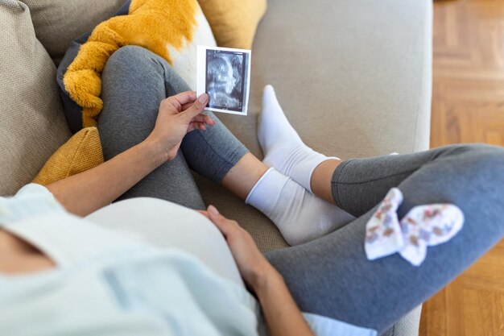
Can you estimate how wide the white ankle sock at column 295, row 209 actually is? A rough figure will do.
0.1m wide.
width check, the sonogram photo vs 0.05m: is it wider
yes
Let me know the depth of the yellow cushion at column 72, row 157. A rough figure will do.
Roughly 1.2m from the viewpoint.
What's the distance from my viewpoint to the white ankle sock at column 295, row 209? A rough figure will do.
The depth is 1.3m.
